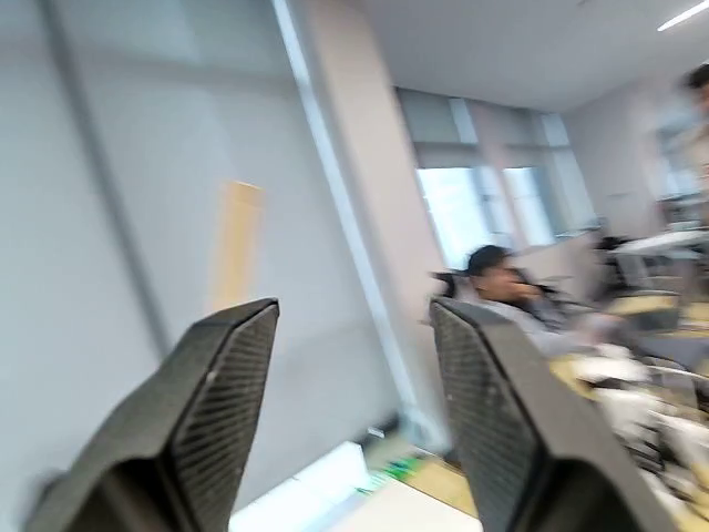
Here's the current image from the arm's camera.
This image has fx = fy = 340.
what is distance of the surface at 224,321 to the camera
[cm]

7.6

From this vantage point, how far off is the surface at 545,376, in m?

0.064

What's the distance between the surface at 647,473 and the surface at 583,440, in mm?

666

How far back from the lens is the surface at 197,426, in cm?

5.8

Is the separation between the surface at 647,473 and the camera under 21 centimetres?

nope

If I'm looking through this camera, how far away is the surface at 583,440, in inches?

2.1

